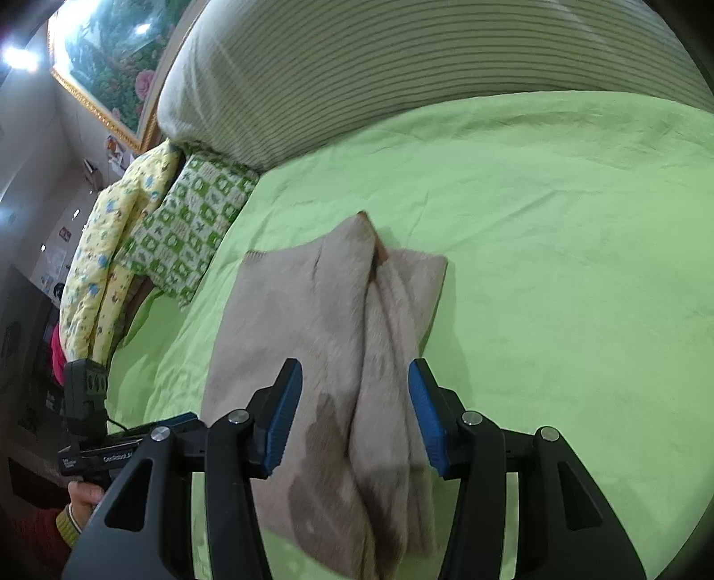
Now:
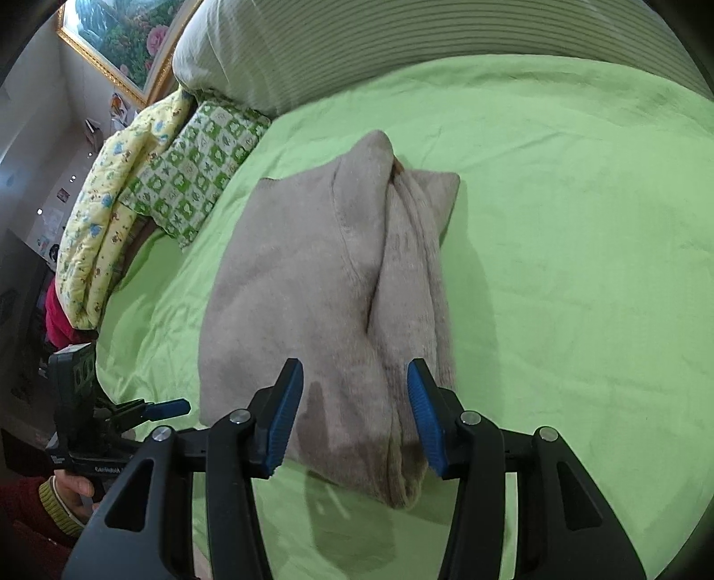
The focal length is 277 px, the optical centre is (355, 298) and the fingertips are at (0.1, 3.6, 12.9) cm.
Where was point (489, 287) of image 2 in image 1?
[473, 391]
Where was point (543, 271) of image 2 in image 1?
[532, 367]
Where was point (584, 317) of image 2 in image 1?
[573, 412]
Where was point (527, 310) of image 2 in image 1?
[512, 410]
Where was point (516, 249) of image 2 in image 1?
[504, 345]
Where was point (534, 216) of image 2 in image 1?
[525, 303]
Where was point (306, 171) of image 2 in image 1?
[291, 249]
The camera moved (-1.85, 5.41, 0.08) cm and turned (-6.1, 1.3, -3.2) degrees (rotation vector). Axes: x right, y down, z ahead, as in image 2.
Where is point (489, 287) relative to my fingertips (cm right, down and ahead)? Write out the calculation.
Same point in image 1: (473, 391)
Lens distortion: too large to triangulate
Estimated depth ≈ 17.5 cm
Right of the camera ≈ 9.2 cm
Down from the camera ≈ -0.7 cm
From the fingertips = (right, down, depth) - fingertips = (9.2, -0.7, 17.5) - (0.1, 3.6, 12.9) = (9.1, -4.3, 4.6) cm
If I closed now, would that point be between the fingertips? no
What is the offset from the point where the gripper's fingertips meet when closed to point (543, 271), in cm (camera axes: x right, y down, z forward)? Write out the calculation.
Same point in image 1: (532, 367)
Lens distortion: too large to triangulate
Estimated depth ≈ 15.7 cm
Right of the camera ≈ 12.9 cm
Down from the camera ≈ -1.9 cm
From the fingertips = (right, down, depth) - fingertips = (12.9, -1.9, 15.7) - (0.1, 3.6, 12.9) = (12.8, -5.5, 2.8) cm
If I closed now, would that point be between the fingertips? no
